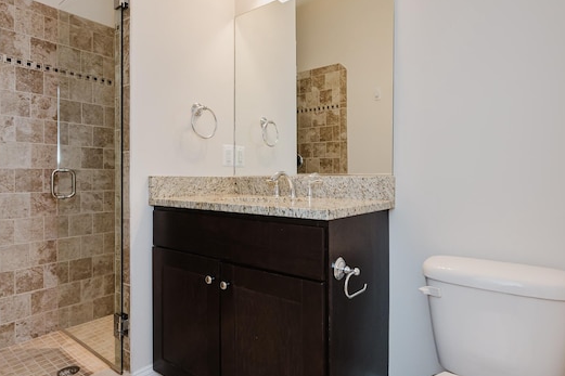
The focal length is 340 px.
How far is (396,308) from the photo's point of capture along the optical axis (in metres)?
1.48

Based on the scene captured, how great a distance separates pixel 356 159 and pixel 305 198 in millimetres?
301

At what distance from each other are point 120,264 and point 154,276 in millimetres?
162

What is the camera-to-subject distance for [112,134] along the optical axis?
2245 millimetres

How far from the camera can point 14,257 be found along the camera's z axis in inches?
76.2

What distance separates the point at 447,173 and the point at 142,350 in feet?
5.04

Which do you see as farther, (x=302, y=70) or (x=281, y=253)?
(x=302, y=70)

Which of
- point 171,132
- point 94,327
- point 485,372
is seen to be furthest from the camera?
point 94,327

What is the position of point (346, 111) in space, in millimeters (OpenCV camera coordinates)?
(299, -366, 1617)

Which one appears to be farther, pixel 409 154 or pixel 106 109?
pixel 106 109

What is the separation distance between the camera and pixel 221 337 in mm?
1348

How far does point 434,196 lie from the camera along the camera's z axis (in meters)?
1.38

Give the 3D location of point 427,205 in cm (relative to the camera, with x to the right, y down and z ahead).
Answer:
(57, 7, 139)

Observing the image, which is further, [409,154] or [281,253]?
[409,154]

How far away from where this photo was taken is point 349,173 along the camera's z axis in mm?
1614

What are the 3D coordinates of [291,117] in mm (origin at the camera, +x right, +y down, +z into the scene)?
(44, -384, 1841)

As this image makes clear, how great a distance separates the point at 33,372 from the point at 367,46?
222cm

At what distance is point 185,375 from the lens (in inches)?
58.5

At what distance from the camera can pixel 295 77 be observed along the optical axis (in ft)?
5.89

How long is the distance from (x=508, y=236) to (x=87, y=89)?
7.72 feet

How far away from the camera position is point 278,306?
1.18 metres

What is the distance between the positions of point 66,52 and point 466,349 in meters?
2.54

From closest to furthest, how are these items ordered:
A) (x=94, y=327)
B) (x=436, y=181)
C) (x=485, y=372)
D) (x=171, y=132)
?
(x=485, y=372) → (x=436, y=181) → (x=171, y=132) → (x=94, y=327)
